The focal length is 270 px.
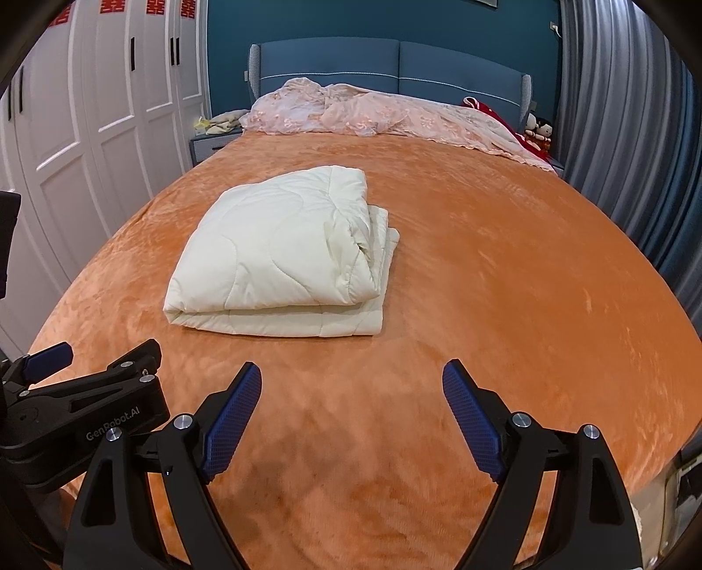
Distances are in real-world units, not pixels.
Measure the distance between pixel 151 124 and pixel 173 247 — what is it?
1327mm

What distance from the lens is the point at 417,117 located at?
1.156 meters

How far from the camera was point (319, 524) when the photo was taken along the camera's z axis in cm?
16.0

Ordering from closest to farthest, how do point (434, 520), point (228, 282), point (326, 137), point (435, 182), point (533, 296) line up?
point (434, 520) → point (228, 282) → point (533, 296) → point (435, 182) → point (326, 137)

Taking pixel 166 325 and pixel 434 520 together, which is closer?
pixel 434 520

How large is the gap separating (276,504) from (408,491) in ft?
0.368

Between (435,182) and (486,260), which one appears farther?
(435,182)

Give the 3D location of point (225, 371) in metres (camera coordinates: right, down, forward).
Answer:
(-0.142, 0.086, 0.272)

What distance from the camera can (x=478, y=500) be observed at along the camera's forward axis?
0.552 feet

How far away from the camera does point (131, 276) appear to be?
372mm

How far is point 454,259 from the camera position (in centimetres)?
43.3

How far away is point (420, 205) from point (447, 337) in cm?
36.4

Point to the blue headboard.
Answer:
(394, 61)

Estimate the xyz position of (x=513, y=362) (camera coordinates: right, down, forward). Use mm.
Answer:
(196, 83, 282)

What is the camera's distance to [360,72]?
128.8cm

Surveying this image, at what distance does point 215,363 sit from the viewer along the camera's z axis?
0.279 metres

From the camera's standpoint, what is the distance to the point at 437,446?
8.46 inches

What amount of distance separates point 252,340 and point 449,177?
2.417ft

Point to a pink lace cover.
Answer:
[373,111]
